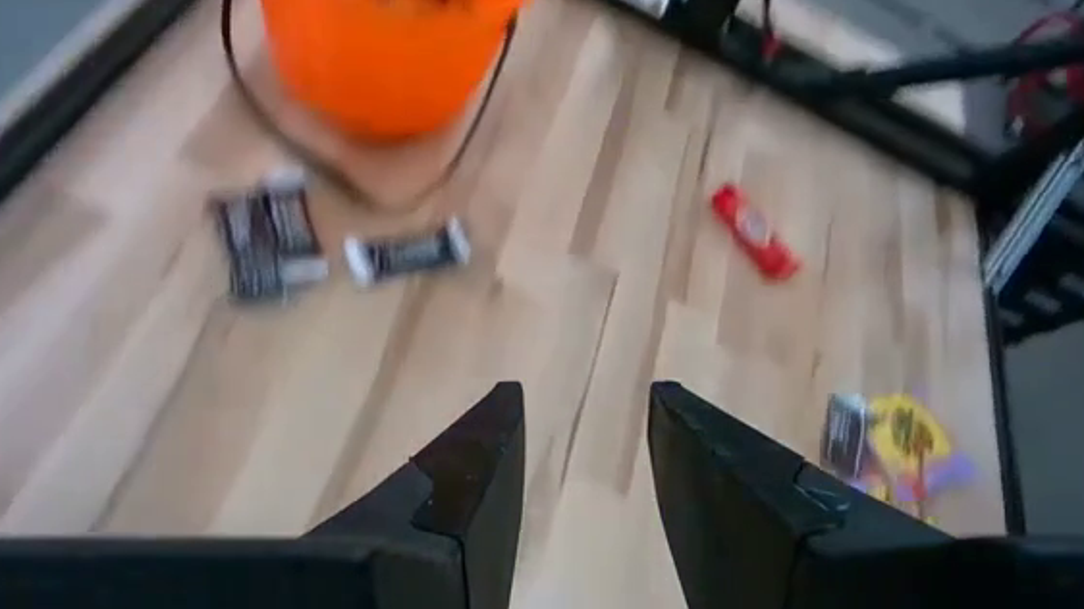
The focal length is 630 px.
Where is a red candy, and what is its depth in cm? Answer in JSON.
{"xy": [772, 257], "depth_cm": 51.8}
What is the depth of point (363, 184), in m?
0.432
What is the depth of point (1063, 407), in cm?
67.3
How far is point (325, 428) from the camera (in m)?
0.358
